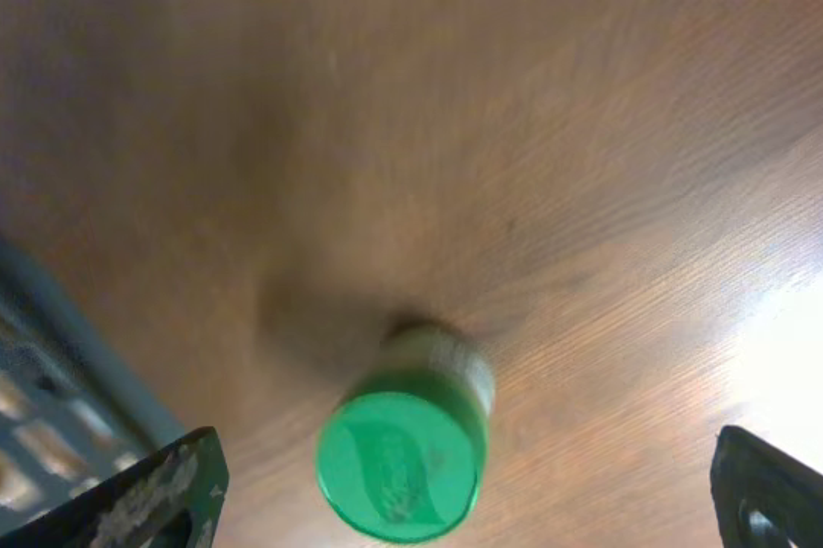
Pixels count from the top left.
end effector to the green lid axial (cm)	7.3
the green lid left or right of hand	left
